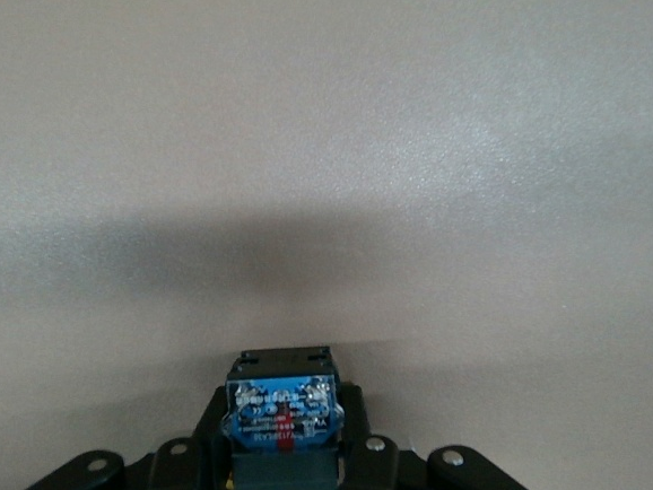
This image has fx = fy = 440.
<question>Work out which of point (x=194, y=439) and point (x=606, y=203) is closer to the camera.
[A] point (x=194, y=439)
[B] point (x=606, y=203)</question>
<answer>A</answer>
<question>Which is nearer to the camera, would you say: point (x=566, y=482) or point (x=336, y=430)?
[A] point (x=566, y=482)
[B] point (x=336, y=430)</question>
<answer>B</answer>
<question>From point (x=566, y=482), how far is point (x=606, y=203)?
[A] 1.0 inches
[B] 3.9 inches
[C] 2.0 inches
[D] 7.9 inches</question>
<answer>B</answer>
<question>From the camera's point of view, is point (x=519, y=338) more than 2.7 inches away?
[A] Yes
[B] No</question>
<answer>A</answer>
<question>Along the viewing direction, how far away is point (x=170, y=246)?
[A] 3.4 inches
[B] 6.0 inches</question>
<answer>B</answer>
